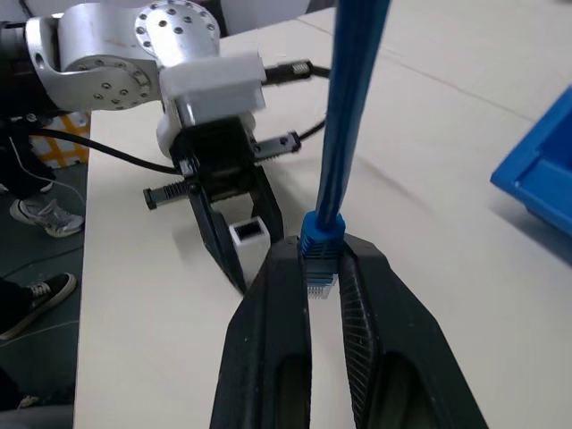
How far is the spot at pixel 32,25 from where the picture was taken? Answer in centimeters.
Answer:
about 21.6 centimetres
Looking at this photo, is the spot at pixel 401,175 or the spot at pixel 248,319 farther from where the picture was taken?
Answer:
the spot at pixel 401,175
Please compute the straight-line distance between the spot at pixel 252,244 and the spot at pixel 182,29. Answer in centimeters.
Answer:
about 14.2 centimetres
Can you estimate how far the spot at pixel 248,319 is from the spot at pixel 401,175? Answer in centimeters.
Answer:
about 26.7 centimetres
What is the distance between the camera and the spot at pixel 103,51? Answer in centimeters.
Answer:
about 20.9 centimetres
